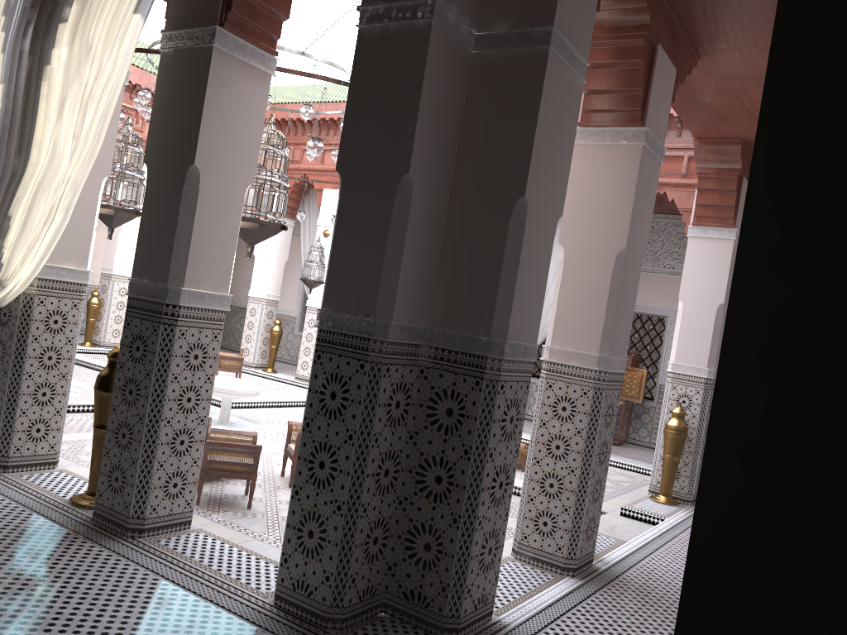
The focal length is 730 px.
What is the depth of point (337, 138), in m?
5.129
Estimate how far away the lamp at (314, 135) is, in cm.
324.5
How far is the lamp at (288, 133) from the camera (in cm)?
538.3
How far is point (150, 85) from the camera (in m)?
4.743
